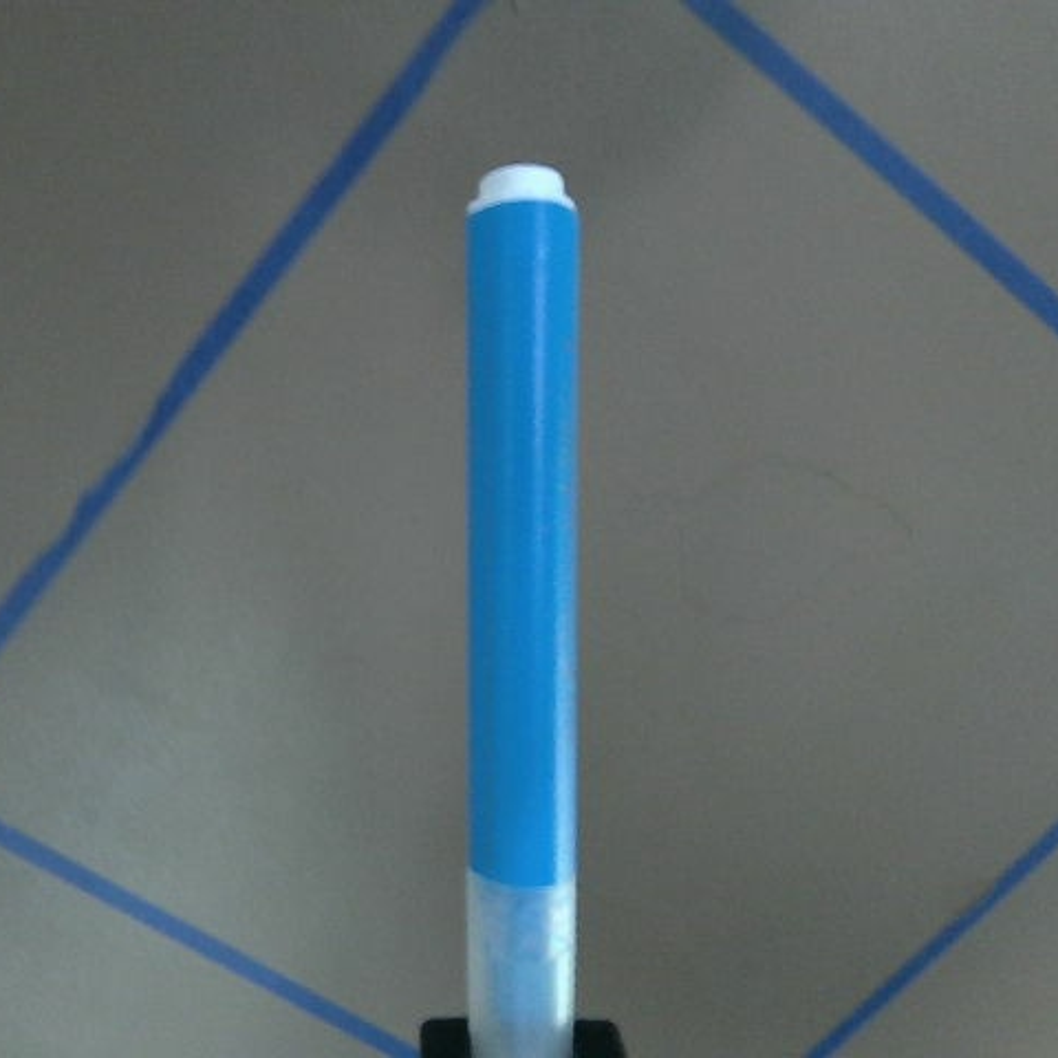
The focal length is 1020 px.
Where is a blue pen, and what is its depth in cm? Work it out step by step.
Pixel: (521, 214)
Opposite edges: (470, 611), (574, 611)
Span in the image = 574 - 470 = 104 px
True span ≈ 1.4 cm
Distance = focal length · true span / span in the image = 1020 · 1.4 / 104 = 13.7 cm
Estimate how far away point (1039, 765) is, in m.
0.425
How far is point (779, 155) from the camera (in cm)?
34.0
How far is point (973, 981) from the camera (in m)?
0.462
